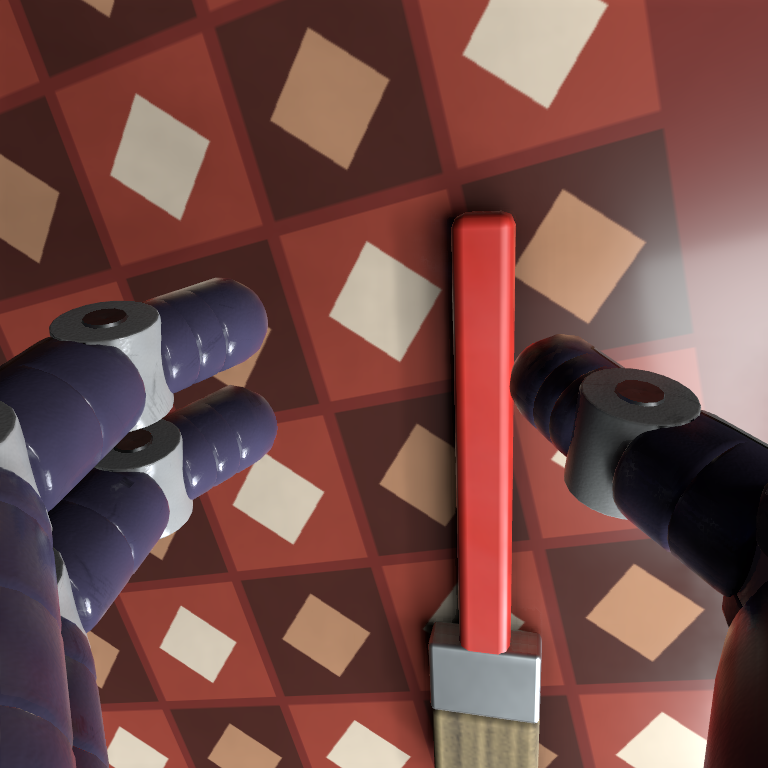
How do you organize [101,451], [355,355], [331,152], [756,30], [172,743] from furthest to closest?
[172,743] > [355,355] > [331,152] > [756,30] > [101,451]

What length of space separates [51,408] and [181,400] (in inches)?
6.42

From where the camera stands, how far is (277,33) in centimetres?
19.1

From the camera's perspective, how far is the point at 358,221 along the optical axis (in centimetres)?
20.4

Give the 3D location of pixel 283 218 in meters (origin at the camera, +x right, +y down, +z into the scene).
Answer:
(-0.032, -0.053, 0.210)

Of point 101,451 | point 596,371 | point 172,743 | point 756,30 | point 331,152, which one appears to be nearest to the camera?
point 101,451

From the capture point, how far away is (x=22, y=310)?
0.245m

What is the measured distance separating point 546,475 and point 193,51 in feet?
0.572

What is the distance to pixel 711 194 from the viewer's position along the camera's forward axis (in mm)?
179

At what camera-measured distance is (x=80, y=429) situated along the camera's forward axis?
0.085 m

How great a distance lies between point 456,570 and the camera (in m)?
0.238

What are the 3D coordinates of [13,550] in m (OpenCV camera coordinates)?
(-0.034, 0.015, 0.060)

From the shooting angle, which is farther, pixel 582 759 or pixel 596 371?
pixel 582 759

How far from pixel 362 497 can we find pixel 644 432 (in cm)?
15.2

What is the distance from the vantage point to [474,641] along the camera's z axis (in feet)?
0.753

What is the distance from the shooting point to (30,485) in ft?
0.238

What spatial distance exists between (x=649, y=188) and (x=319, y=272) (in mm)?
102

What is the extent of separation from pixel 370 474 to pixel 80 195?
0.139 meters

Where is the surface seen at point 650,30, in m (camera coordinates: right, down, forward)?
(0.069, -0.092, 0.170)

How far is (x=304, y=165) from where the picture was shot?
7.97 inches

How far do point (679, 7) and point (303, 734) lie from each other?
297 mm

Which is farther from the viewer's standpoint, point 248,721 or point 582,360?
point 248,721

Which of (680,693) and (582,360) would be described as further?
(680,693)
